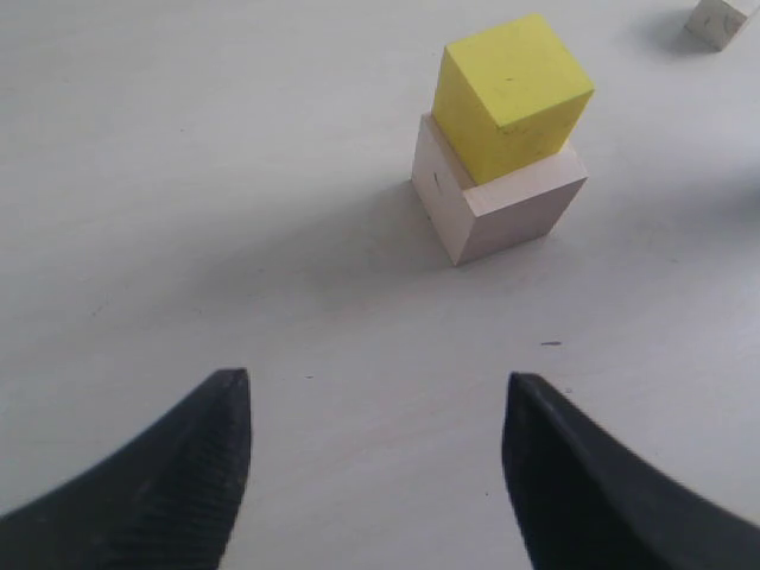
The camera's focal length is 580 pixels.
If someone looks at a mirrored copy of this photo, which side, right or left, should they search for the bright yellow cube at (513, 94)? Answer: left
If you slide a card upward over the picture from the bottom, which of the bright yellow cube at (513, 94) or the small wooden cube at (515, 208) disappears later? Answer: the bright yellow cube
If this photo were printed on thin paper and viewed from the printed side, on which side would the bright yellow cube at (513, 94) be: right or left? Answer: right
